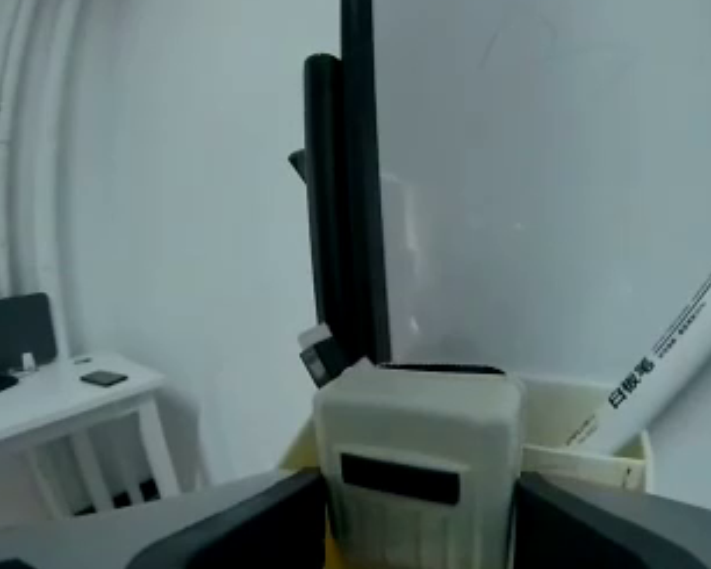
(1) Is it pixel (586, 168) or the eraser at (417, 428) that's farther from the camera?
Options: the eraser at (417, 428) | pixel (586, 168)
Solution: pixel (586, 168)
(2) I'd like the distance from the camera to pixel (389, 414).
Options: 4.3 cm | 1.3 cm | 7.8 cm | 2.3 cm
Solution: 7.8 cm
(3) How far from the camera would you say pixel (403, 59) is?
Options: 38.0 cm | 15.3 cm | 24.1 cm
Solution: 15.3 cm
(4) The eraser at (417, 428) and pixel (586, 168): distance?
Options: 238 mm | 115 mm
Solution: 115 mm
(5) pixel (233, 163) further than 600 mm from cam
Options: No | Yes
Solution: Yes
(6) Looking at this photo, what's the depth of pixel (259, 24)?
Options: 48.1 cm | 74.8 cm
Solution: 74.8 cm
